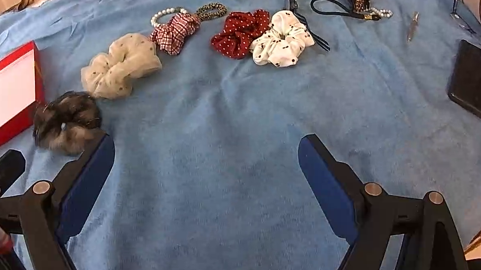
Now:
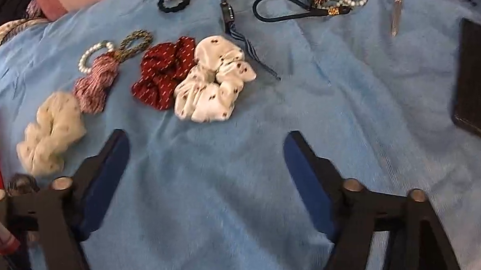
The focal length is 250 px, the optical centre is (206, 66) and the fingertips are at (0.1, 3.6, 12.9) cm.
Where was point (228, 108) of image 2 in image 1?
[296, 57]
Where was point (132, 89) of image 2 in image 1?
[213, 39]
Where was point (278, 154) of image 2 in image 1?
[328, 97]
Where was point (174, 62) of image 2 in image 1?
[252, 25]
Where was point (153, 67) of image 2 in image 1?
[236, 24]
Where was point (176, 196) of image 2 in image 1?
[249, 116]
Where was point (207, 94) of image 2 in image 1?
[281, 46]
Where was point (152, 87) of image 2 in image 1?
[232, 39]
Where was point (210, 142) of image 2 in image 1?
[278, 82]
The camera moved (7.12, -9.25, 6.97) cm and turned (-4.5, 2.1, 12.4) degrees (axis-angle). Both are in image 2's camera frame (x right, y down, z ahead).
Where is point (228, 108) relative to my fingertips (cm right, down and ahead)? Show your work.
Same point in image 1: (296, 57)
Lens distortion: small
With the camera's turn undone = (296, 57) rotated by (4.5, -2.1, -12.4) degrees = (280, 19)
Parallax in y = 19 - 108 = -89 px
Pixels from centre = 19 - 66 = -47 px
Depth = (focal length * move down - pixels from centre * move ahead) / parallax = (250 * (-9.25) - (-47) * 6.97) / (-89) = (-2312.5 - (-327.59)) / (-89) = -1984.91 / (-89) = 22.3 cm
Right of the camera = (x - centre x) * depth / focal length = (228 - 206) * 22.3 / 250 = 2.0 cm
Down from the camera = (y - centre y) * depth / focal length = (108 - 66) * 22.3 / 250 = 3.7 cm
Offset = (right, down, depth) - fingertips = (2.0, 3.7, 22.3) - (0.1, 3.6, 12.9) = (1.9, 0.1, 9.4) cm
Would the fingertips close on that exact spot? no
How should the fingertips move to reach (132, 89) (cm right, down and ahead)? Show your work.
Same point in image 1: (213, 39)
Lens distortion: small
With the camera's turn undone = (213, 39) rotated by (4.5, -2.1, -12.4) degrees = (196, 19)
Parallax in y = 19 - 89 = -70 px
Pixels from centre = 19 - 66 = -47 px
Depth = (focal length * move down - pixels from centre * move ahead) / parallax = (250 * (-9.25) - (-47) * 6.97) / (-70) = (-2312.5 - (-327.59)) / (-70) = -1984.91 / (-70) = 28.4 cm
Right of the camera ≈ -8.6 cm
Down from the camera ≈ 2.7 cm
Offset = (right, down, depth) - fingertips = (-8.6, 2.7, 28.4) - (0.1, 3.6, 12.9) = (-8.7, -0.9, 15.5) cm
Would the fingertips close on that exact spot? no
